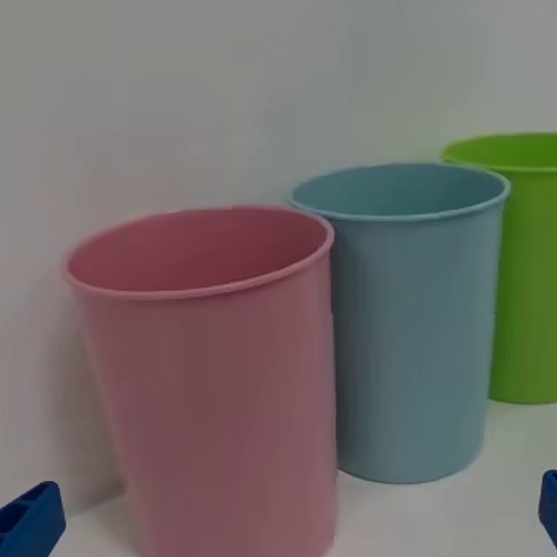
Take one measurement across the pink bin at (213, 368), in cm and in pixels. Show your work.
Real span ≈ 14.4 cm
Edge pixels: (104, 403), (333, 399)
Span in the image = √((333 − 104)² + (403 − 399)²) = 229 px
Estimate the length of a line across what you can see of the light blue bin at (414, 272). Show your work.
Real span ≈ 26.7 cm
Edge pixels: (400, 163), (400, 481)
Span in the image = 481 − 163 = 318 px
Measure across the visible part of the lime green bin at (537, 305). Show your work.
Real span ≈ 26.7 cm
Edge pixels: (537, 134), (537, 402)
Span in the image = 402 − 134 = 268 px
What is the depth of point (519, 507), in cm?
47.3
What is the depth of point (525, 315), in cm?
55.4
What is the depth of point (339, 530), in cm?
46.8
